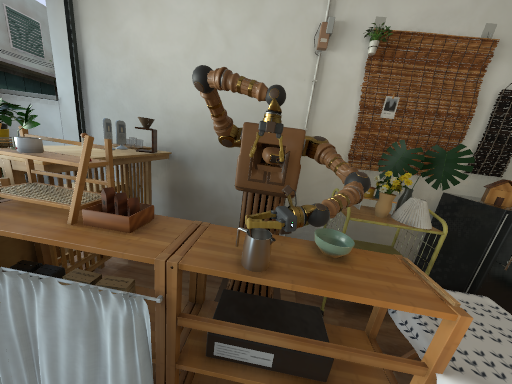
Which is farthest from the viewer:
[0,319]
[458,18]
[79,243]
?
[458,18]

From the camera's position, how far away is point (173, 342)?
58.1 cm

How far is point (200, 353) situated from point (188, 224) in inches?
17.85

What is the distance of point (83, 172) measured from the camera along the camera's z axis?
62.5cm

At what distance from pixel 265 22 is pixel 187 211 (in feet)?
6.280

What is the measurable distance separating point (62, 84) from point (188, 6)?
4.858ft

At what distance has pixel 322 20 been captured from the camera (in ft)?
4.922

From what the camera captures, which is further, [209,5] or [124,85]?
[124,85]

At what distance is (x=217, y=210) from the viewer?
2.011 m

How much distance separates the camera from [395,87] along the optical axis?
60.82 inches

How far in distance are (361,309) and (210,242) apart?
1.579 metres

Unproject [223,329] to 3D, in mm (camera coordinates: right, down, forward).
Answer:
(-98, 415, 554)

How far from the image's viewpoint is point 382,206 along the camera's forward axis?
4.128 feet

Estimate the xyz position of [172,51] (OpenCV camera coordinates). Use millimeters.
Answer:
(-758, -1276, 1669)

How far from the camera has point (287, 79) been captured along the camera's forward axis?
163.1 centimetres

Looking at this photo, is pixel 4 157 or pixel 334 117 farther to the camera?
pixel 334 117

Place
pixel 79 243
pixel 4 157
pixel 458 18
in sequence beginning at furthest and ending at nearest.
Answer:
pixel 458 18
pixel 4 157
pixel 79 243

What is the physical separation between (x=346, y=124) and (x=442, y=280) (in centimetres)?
155.5

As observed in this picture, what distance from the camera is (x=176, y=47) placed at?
65.25 inches

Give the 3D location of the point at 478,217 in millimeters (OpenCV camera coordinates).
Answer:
(1643, 188, 1357)

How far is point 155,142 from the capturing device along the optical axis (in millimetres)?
1653

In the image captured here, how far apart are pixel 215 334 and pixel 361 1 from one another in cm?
234.8

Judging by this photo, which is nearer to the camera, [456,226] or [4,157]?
[4,157]
